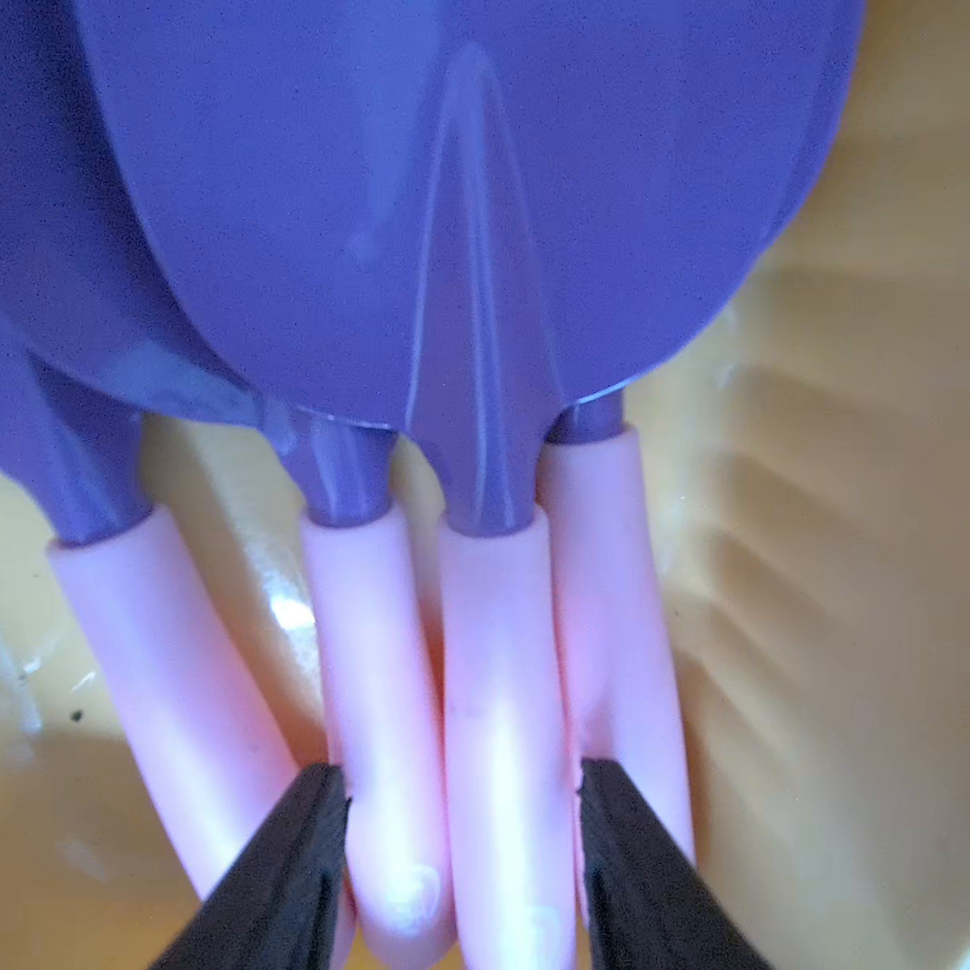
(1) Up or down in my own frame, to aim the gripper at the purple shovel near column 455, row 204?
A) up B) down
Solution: A
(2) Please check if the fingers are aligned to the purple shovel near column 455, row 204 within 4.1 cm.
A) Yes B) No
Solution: B
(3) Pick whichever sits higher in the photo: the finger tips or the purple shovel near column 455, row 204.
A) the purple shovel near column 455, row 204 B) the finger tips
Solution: A
